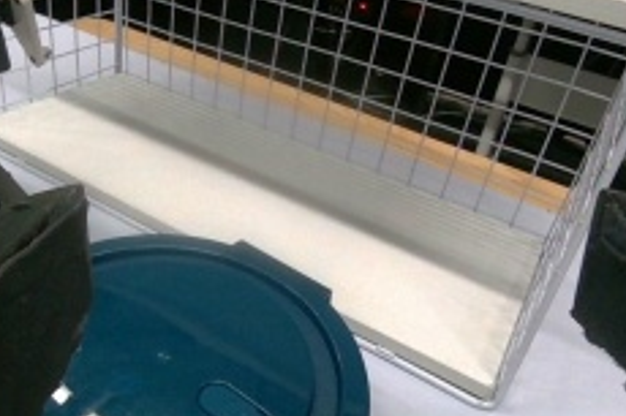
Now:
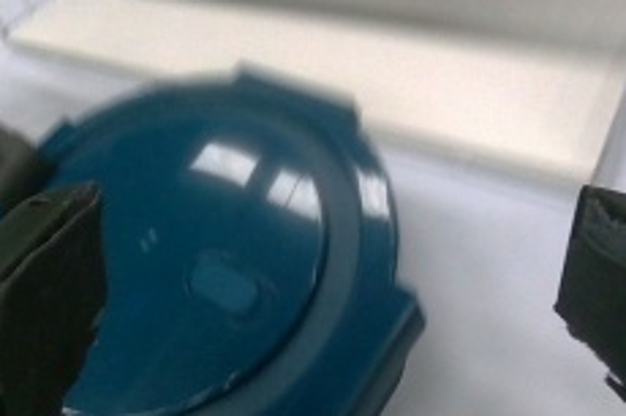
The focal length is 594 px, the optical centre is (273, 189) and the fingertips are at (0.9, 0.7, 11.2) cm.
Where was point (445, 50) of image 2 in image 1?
[380, 251]
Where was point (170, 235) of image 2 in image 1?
[182, 358]
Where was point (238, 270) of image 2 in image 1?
[241, 396]
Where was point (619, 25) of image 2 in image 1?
[515, 266]
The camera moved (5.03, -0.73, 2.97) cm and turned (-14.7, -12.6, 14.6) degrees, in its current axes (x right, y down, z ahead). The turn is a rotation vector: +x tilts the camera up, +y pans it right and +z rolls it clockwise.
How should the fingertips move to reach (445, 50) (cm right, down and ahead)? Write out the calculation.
Same point in image 1: (380, 251)
Lens distortion: small
Without the rotation = (380, 251) rotated by (14.7, 12.6, -14.6) degrees = (518, 48)
Shift in x = 518 − 445 = 73 px
Pixels from centre = 518 − 273 = 245 px
Depth = (focal length × move right − pixels from centre × move ahead) / shift = (594 × 5.03 − 245 × 2.97) / 73 = (2987.82 − 727.65) / 73 = 2260.17 / 73 = 31.0 cm
Right of the camera = (x − centre x) × depth / focal length = (445 − 273) × 31.0 / 594 = 9.0 cm
Down from the camera = (y − centre y) × depth / focal length = (50 − 189) × 31.0 / 594 = -7.3 cm
From the fingertips = (right, down, depth) − fingertips = (9.0, -7.3, 31.0) − (0.9, 0.7, 11.2) = (8.1, -8.0, 19.8) cm
Would closing now pinch that exact spot? no
